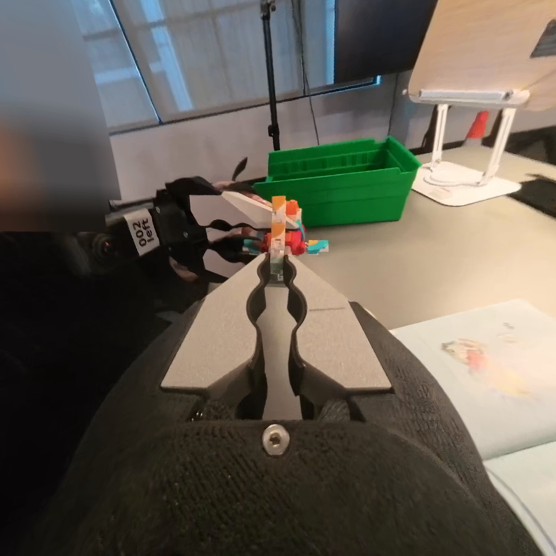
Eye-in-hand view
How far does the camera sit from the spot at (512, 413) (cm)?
19.2 centimeters.
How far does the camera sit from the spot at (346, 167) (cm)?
57.0 centimeters.
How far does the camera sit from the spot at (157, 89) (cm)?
227.2 centimeters.
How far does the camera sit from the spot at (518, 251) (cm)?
34.1 centimeters.
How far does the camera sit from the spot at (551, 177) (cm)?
48.4 centimeters.
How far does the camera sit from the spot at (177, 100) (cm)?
233.8 centimeters.
